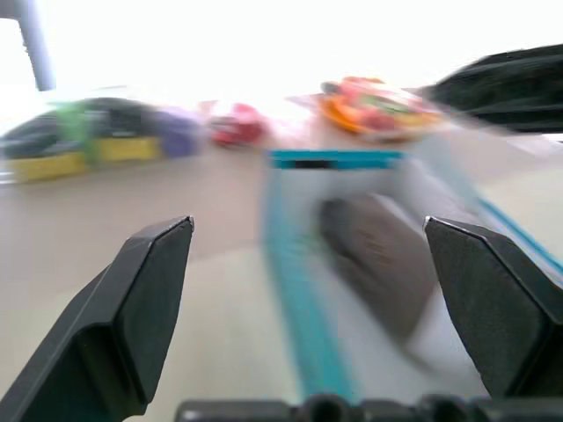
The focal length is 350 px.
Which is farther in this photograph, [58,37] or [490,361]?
[58,37]

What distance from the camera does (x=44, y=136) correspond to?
1.207 ft

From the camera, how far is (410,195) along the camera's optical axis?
0.30m

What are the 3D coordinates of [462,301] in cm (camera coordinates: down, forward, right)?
(2.2, 8.3, 4.4)

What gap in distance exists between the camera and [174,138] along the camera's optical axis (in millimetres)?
434

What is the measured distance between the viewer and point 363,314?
0.25m

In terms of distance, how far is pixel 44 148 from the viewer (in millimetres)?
369

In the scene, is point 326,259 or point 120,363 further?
point 326,259

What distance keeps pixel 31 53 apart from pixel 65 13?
0.10m

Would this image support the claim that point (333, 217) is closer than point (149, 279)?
No

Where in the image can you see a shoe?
[378, 256]

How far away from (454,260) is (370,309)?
0.18m

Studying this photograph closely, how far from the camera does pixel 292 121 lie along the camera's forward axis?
506 mm

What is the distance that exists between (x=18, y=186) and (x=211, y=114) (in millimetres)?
251

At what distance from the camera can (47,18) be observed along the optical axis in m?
0.63

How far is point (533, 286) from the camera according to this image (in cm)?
6.4

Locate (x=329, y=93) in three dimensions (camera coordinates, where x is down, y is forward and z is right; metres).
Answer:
(-0.212, 0.621, 0.086)
